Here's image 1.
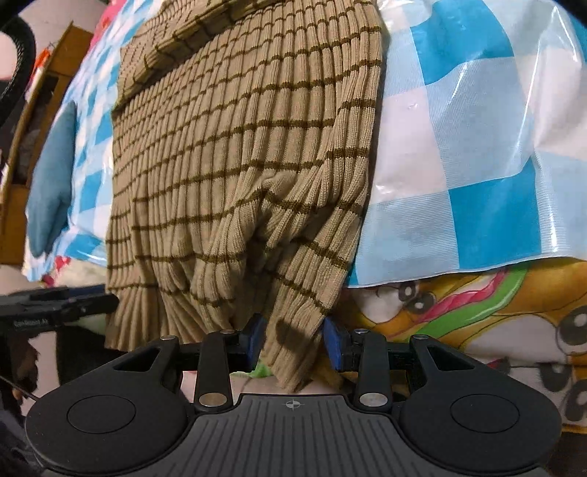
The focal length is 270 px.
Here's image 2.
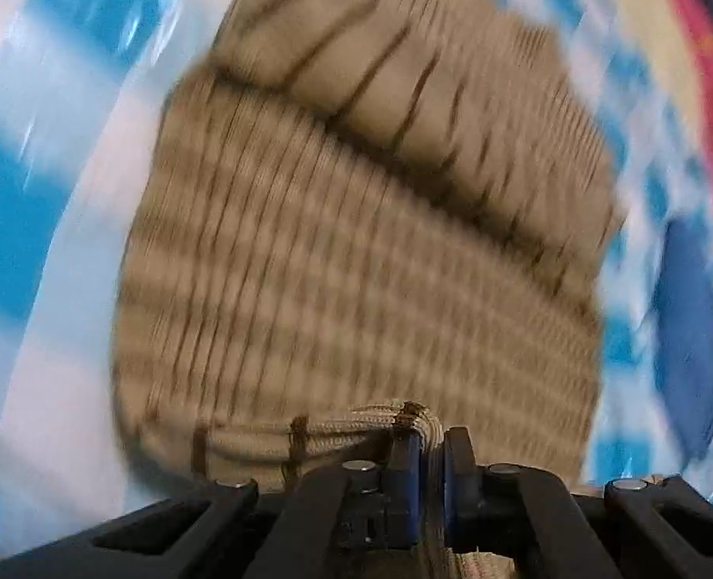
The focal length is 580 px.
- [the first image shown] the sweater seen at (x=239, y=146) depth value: 0.164 meters
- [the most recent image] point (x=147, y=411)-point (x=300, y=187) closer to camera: point (x=147, y=411)
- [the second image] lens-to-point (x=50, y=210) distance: 0.182 meters
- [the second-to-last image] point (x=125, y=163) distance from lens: 0.263 meters
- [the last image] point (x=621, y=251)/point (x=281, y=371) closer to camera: point (x=281, y=371)
